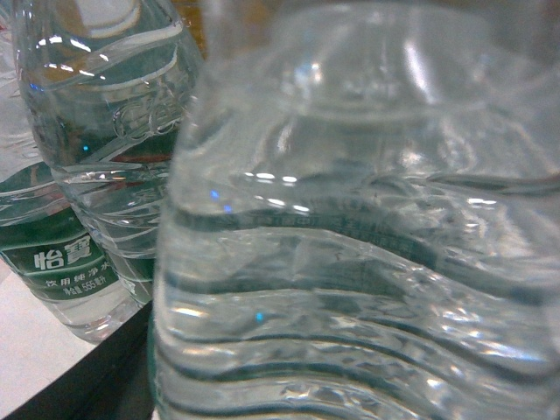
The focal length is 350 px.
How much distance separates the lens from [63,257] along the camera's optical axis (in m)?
0.157

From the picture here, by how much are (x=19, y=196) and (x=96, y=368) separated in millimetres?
103

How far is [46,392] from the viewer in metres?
0.064

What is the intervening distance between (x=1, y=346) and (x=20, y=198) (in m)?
0.153

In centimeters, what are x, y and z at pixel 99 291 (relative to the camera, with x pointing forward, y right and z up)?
(18.0, -9.7, -3.9)

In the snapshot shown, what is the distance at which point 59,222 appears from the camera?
146 mm

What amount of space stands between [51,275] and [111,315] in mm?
51

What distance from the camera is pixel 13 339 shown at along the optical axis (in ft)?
0.757

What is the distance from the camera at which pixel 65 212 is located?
5.68 inches

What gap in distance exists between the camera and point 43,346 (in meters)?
0.226

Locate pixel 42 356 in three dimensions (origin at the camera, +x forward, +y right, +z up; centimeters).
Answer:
(22.1, -15.6, -8.9)

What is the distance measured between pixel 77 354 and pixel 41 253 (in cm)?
10.3

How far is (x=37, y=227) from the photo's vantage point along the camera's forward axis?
0.470 feet

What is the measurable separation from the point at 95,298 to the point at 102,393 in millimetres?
132

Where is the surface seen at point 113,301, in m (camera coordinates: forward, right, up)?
(0.190, -0.095, -0.046)

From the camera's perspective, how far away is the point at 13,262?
154mm

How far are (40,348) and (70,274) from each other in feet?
0.335

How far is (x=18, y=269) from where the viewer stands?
15.7 cm
